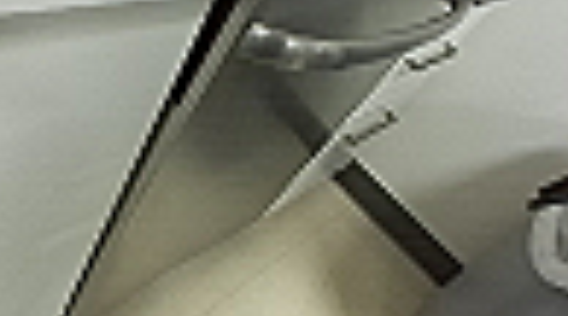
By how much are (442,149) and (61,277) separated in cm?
116.5

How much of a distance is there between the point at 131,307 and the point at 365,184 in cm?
87.6

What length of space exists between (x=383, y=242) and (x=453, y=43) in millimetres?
642

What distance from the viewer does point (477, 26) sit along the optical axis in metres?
1.400

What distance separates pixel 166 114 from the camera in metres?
0.525

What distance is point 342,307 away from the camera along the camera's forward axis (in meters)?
1.413

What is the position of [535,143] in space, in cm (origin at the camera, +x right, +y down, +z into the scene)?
(63.6, -3.6, 142.9)

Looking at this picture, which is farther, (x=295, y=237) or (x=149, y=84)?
(x=295, y=237)

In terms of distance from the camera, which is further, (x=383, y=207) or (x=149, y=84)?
(x=383, y=207)

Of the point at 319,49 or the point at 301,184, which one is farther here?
the point at 301,184

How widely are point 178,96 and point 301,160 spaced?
2.160ft

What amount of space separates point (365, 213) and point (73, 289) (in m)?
1.154

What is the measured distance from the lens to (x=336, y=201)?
67.57 inches

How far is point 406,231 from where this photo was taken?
66.01 inches

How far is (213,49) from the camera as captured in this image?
46.8cm

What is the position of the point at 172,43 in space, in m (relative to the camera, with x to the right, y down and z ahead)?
(-0.091, -0.093, 0.427)

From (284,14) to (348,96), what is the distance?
50.4cm

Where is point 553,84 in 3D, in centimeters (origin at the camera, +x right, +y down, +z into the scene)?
(64.4, -17.5, 136.3)

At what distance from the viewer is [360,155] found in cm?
169.3

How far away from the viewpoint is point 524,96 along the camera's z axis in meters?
1.405

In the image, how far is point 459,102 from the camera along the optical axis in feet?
4.879
